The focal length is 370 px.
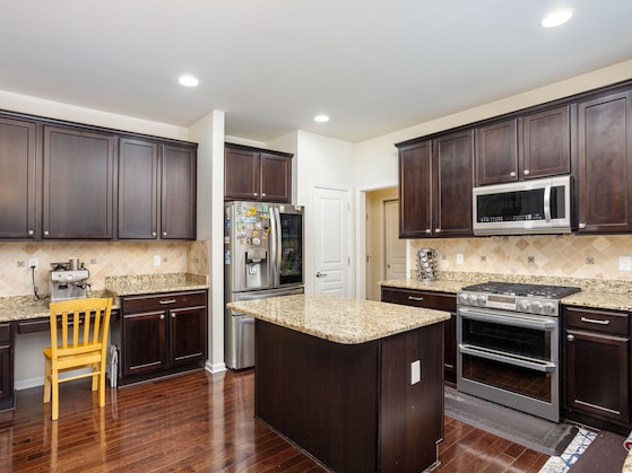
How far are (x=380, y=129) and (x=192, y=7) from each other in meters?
2.95

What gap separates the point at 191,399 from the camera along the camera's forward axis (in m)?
3.28

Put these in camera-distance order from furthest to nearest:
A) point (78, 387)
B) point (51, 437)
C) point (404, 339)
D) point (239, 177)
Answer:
point (239, 177) → point (78, 387) → point (51, 437) → point (404, 339)

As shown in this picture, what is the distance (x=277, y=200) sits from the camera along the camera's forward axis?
465 cm

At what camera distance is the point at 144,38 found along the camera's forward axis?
253 cm

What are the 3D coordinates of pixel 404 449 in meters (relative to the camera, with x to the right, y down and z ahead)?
(0.49, 1.19, 2.11)

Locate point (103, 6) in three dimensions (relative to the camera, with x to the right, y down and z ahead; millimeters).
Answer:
(-1265, -1371, 2176)

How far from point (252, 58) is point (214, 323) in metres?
2.62

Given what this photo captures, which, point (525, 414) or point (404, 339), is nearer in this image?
point (404, 339)

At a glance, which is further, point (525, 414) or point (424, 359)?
point (525, 414)

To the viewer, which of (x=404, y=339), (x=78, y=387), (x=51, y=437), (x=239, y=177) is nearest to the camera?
(x=404, y=339)

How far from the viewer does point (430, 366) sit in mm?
2296

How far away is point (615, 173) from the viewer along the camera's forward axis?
2.88 meters

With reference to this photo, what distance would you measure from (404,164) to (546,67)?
5.25 ft

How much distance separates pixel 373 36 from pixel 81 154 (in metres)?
2.84

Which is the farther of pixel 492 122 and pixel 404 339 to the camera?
pixel 492 122

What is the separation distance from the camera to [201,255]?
4191mm

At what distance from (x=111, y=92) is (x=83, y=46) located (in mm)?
817

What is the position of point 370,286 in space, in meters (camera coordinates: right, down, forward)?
(0.89, 0.83, 6.27)

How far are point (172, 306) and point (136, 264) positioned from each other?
2.66 ft

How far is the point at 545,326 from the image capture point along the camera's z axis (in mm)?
2868

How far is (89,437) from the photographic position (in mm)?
2599

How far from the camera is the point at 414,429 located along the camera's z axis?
2.18 meters
